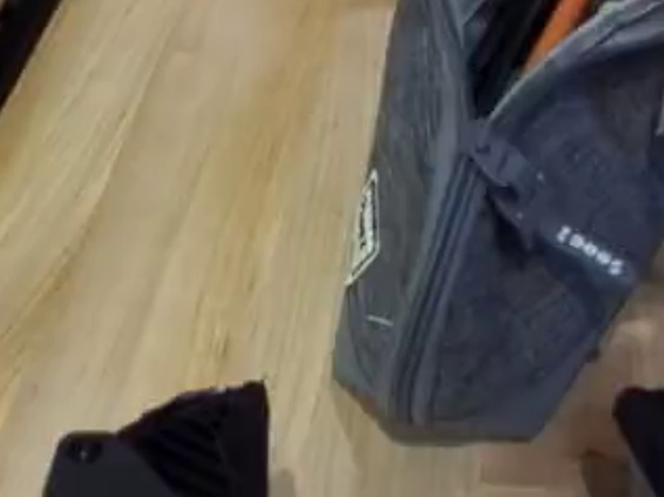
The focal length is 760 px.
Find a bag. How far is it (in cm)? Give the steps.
Pixel: (524, 198)
Edge pixels: (497, 437), (573, 35)
Apparent span = √((573 - 497)² + (437 - 35)²) = 409 px
Physical span ≈ 12.2 cm
Distance from the camera = focal length · physical span / apparent span = 760 · 12.2 / 409 = 22.7 cm
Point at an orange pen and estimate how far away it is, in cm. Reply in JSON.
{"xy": [566, 3], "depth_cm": 30.3}
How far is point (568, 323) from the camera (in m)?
0.241
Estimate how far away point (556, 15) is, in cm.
30.1
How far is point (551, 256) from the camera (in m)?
0.227
